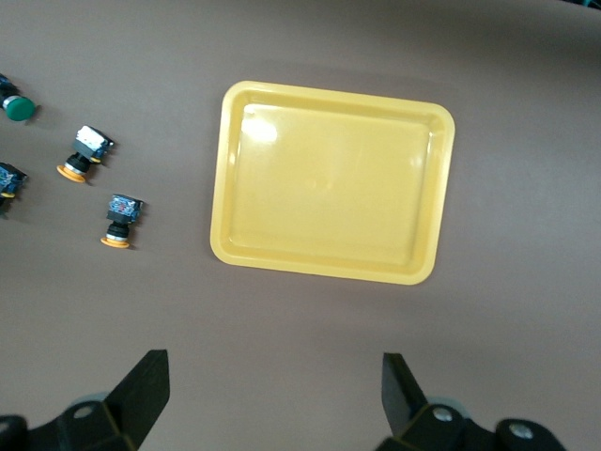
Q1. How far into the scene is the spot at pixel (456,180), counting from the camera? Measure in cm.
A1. 55.4 centimeters

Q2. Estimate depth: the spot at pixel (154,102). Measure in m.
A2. 0.542 meters

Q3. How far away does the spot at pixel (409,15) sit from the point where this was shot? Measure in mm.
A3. 528 millimeters

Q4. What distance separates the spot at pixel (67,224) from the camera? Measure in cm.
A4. 56.3 centimeters

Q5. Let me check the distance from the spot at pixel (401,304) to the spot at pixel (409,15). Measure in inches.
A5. 17.2 inches

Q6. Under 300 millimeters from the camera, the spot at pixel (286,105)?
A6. No

